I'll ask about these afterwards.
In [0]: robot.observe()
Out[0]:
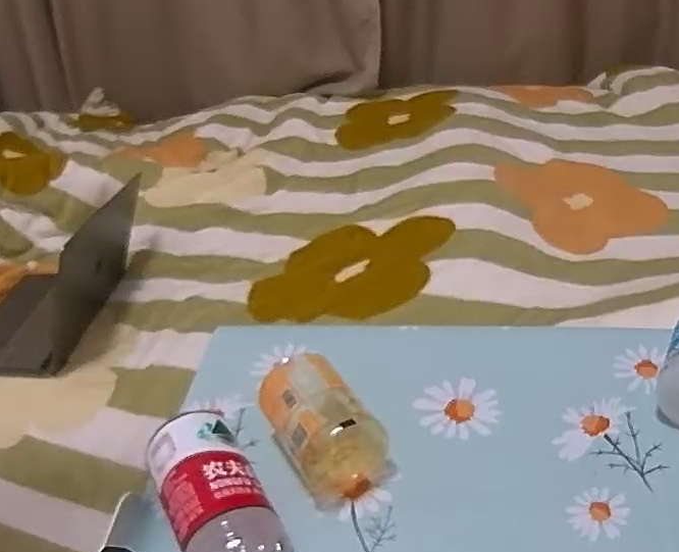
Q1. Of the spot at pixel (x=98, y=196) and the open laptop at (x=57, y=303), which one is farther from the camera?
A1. the spot at pixel (x=98, y=196)

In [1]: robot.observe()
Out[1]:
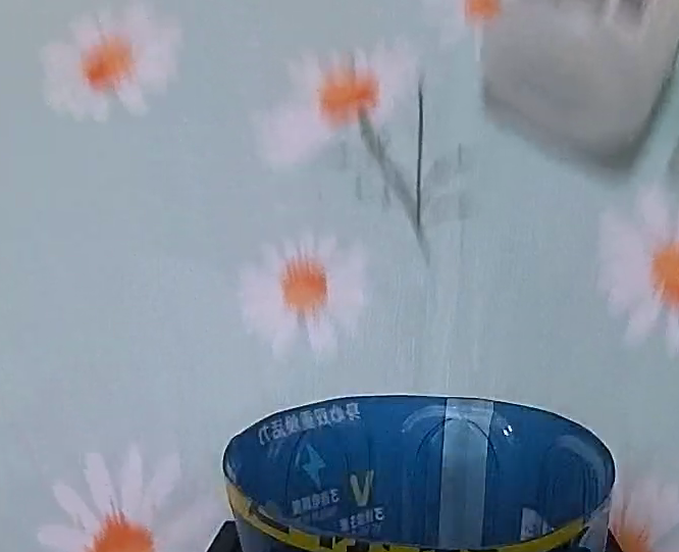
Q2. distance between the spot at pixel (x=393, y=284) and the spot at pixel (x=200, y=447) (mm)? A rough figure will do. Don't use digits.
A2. eighty-five millimetres

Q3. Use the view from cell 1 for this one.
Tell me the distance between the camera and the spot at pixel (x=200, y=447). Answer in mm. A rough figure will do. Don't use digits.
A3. one hundred ninety-six millimetres

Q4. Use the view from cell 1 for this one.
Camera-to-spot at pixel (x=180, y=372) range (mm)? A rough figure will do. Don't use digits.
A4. two hundred five millimetres

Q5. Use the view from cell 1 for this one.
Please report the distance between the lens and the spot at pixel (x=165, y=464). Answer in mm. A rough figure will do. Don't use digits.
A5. one hundred ninety-five millimetres

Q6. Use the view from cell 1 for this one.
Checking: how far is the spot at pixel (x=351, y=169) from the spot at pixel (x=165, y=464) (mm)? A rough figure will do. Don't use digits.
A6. one hundred twenty-two millimetres

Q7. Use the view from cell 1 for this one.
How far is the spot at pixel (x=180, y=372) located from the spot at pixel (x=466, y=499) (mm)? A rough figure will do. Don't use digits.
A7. one hundred eighteen millimetres

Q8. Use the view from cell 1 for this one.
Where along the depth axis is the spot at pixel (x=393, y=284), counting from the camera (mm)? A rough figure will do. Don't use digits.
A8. two hundred fourteen millimetres

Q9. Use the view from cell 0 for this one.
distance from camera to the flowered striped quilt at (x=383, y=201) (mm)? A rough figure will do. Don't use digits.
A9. one thousand forty-four millimetres

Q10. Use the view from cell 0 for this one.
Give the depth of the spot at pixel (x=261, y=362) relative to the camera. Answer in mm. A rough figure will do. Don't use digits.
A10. five hundred eleven millimetres

